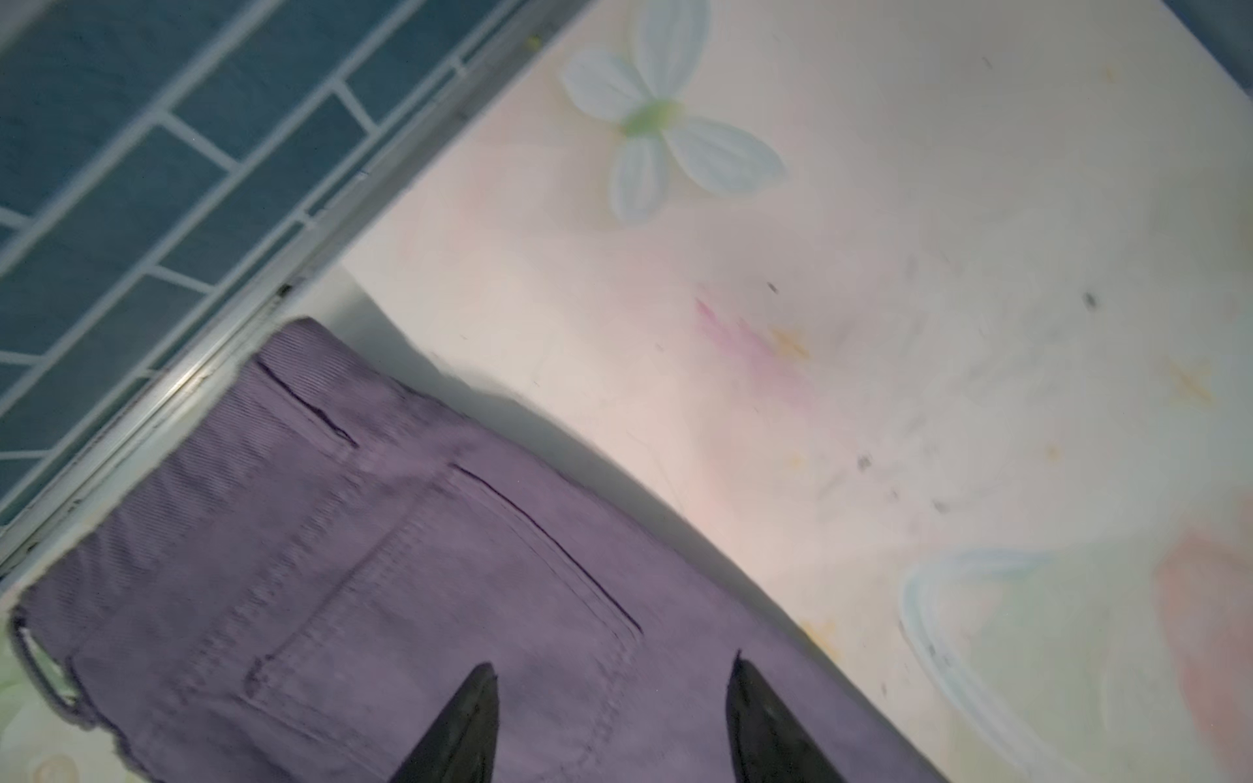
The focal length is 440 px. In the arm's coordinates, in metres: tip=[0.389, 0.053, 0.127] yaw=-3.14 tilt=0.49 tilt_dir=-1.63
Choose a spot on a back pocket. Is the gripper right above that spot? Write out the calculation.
Back pocket: at (419, 596)
Spot straight below the gripper: (600, 538)
Offset right in the picture ≈ -0.084 m
Offset up in the picture ≈ -0.023 m
Picture right, in the arm's axes = (cos(yaw), sin(yaw)) = (cos(-3.14), sin(-3.14)) = (-1.000, -0.002)
Picture up, in the arm's axes = (-sin(yaw), cos(yaw)) = (0.002, -1.000)
Move = offset right · picture right + offset up · picture up = -0.084 · (-1.000, -0.002) + (-0.023) · (0.002, -1.000) = (0.084, 0.023) m
New position = tip + move = (0.389, 0.053) + (0.084, 0.023) = (0.473, 0.076) m
Length of the move = √(0.084² + 0.023²) = 0.087 m
Lined up (within 0.02 m)? 0.087 ≥ 0.02, so no
